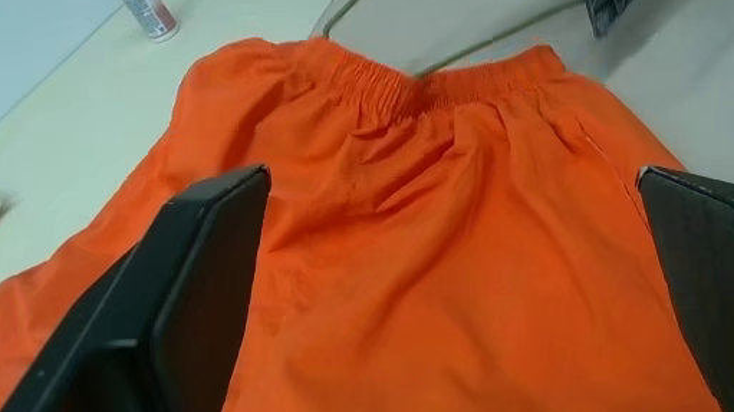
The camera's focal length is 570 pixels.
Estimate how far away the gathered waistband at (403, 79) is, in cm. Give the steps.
Real size ≈ 15.1 cm
Endpoints: (311, 76), (536, 85)
Size in the image = √((536 − 311)² + (85 − 76)²) = 225 px
Depth = focal length × real size / size in the image = 570 × 15.1 / 225 = 38.3 cm
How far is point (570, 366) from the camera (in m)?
0.240
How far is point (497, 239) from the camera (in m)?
0.297
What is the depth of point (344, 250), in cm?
32.6
